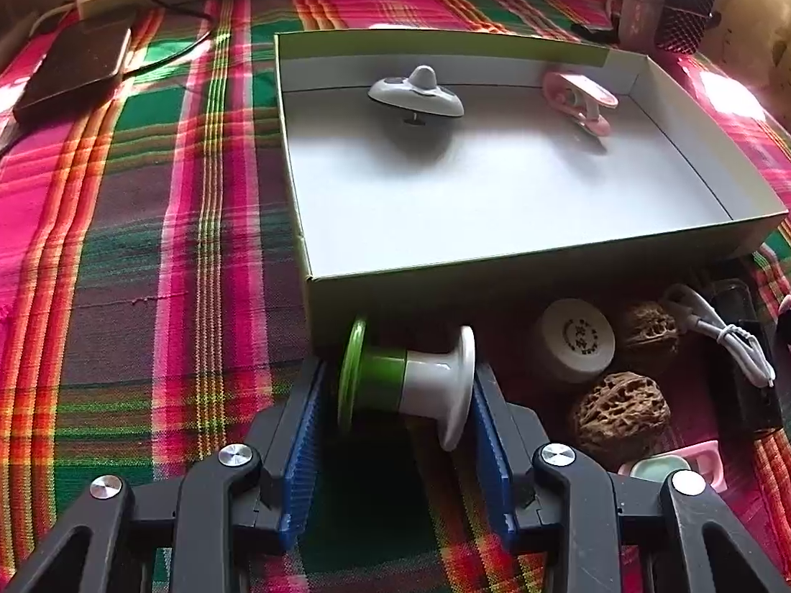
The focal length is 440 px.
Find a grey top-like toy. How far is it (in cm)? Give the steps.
Location: (416, 94)
Endpoints: (375, 82), (454, 94)
Apparent size = sqrt((454 - 375)^2 + (94 - 82)^2) = 80 px
Real size ≈ 3.7 cm
Depth = focal length * real size / apparent size = 440 * 3.7 / 80 = 20.4 cm
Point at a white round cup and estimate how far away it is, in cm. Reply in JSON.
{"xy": [573, 348], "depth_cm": 12.2}
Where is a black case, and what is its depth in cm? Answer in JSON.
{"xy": [746, 387], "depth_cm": 11.9}
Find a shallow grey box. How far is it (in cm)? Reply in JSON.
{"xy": [538, 265], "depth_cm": 12.6}
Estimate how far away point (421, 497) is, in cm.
11.0
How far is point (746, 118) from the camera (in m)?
0.314
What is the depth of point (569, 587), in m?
0.046
